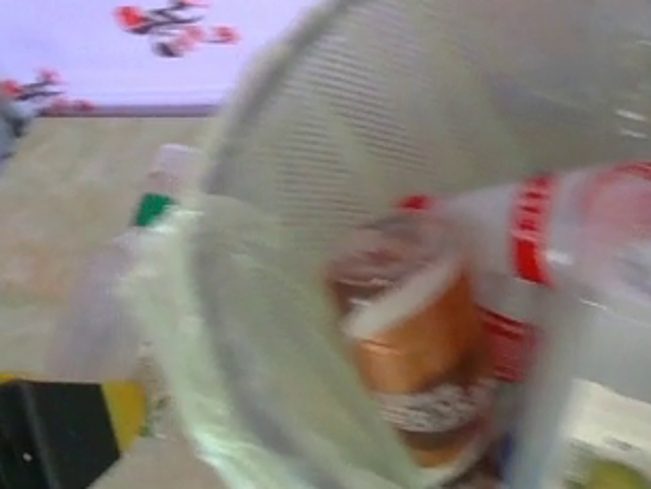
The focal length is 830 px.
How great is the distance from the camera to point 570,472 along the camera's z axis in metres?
0.238

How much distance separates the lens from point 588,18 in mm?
341

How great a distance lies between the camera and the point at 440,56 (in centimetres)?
35.1

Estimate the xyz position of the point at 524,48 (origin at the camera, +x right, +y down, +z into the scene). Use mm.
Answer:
(84, -83, 352)

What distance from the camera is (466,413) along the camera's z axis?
346mm

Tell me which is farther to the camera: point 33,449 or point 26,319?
point 26,319

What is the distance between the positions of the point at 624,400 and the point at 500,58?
18.6 cm

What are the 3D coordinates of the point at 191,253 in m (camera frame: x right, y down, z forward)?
(-0.043, 0.003, 0.271)

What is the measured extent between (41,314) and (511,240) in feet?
1.667

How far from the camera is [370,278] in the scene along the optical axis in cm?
32.4

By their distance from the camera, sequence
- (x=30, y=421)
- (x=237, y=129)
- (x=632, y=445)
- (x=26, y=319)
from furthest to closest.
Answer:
(x=26, y=319)
(x=30, y=421)
(x=237, y=129)
(x=632, y=445)

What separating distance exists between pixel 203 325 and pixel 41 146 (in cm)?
68.8

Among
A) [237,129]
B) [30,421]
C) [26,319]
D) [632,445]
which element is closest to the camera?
[632,445]

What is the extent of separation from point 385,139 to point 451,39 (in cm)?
4.9

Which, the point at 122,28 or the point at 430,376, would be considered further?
the point at 122,28

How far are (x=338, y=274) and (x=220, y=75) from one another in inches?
18.71

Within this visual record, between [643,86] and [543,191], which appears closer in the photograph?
[543,191]

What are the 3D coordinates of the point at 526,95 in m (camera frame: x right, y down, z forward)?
(0.089, -0.066, 0.369)

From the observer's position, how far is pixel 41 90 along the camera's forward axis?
0.898 metres

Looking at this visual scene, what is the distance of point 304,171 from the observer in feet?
1.073

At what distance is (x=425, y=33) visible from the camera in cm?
34.4

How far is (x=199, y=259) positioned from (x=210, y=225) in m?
0.014

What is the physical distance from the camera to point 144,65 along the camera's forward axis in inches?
31.21
